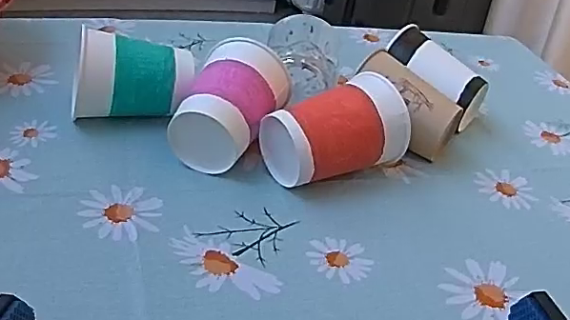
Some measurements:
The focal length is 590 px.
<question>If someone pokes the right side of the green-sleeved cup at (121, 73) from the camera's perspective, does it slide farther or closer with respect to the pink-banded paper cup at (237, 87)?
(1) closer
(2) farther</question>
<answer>2</answer>
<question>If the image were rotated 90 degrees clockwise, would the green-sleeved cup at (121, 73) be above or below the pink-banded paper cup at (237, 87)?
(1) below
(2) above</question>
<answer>2</answer>
